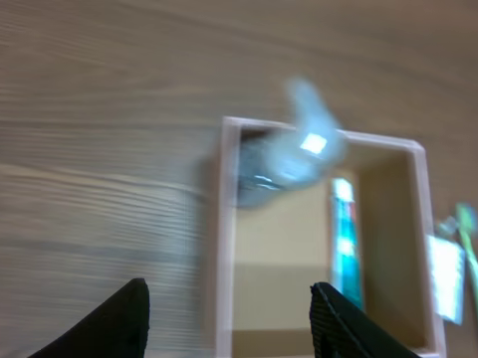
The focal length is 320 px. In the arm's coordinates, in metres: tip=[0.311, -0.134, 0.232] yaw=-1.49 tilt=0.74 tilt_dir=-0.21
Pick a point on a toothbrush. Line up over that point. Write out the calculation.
Toothbrush: at (465, 213)
Spot straight below the gripper: (169, 270)
Error right in the picture: about 0.379 m
Error up in the picture: about 0.073 m
Picture right, in the arm's axes = (cos(yaw), sin(yaw)) = (cos(-1.49), sin(-1.49)) = (0.081, -0.997)
Picture up, in the arm's axes = (-sin(yaw), cos(yaw)) = (0.997, 0.081)
Move = error right * picture right + error up * picture up = 0.379 * (0.081, -0.997) + 0.073 * (0.997, 0.081) = (0.103, -0.372) m
Target = tip + move = (0.311, -0.134) + (0.103, -0.372) = (0.414, -0.506) m
Length of the move = sqrt(0.103^2 + (-0.372)^2) = 0.386 m
Lined up already (within 0.02 m)? 0.386 >= 0.02, so no
